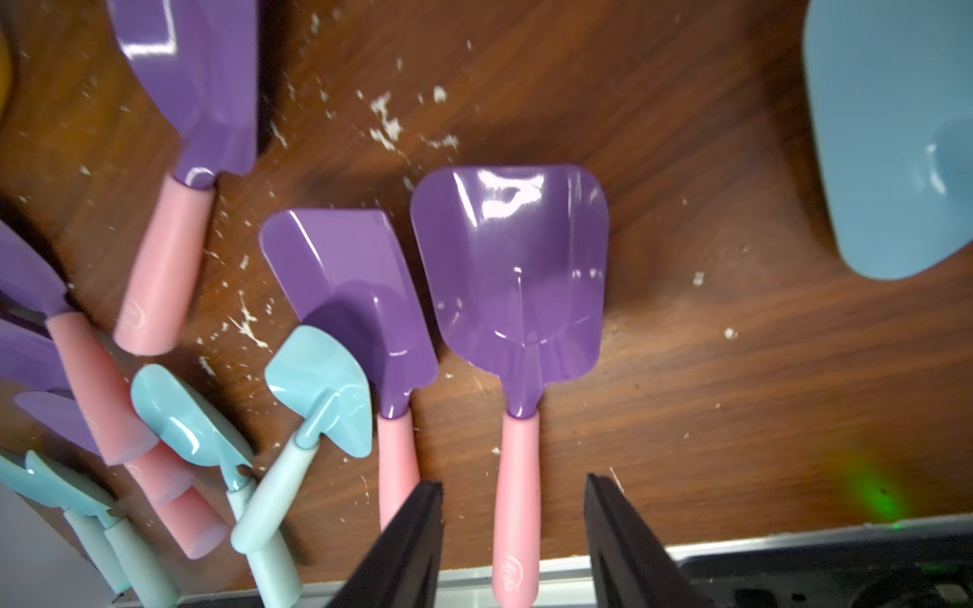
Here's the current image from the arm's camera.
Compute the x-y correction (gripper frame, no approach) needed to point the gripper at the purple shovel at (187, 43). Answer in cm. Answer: left by 12.7 / up by 11.5
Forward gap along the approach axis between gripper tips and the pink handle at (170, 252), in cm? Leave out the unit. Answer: 10.6
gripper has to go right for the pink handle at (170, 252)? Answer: No.
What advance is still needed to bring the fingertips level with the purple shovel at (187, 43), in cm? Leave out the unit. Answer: 10.3
